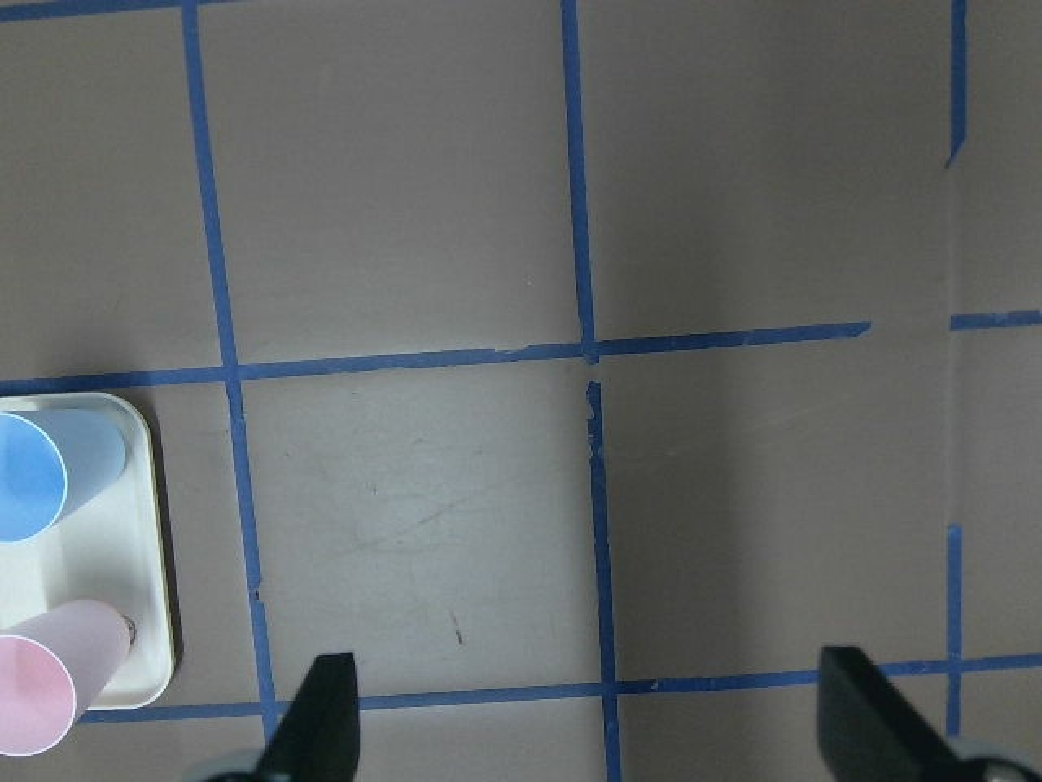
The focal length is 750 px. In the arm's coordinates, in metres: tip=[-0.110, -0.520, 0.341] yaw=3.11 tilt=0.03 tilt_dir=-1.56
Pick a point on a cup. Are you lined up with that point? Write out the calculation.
Cup: pixel (59, 658)
Going straight down, the gripper lands at: (549, 437)
Error right in the picture ≈ -0.292 m
Error up in the picture ≈ -0.113 m
Picture right, in the arm's axes = (cos(yaw), sin(yaw)) = (cos(3.11), sin(3.11)) = (-1.000, 0.032)
Picture up, in the arm's axes = (-sin(yaw), cos(yaw)) = (-0.032, -1.000)
Move = error right × picture right + error up × picture up = -0.292 × (-1.000, 0.032) + (-0.113) × (-0.032, -1.000) = (0.296, 0.104) m
Goal = tip + move = (-0.110, -0.520) + (0.296, 0.104) = (0.186, -0.416) m
Length of the move = √(0.296² + 0.104²) = 0.314 m
Lined up (within 0.02 m)? 0.314 ≥ 0.02, so no
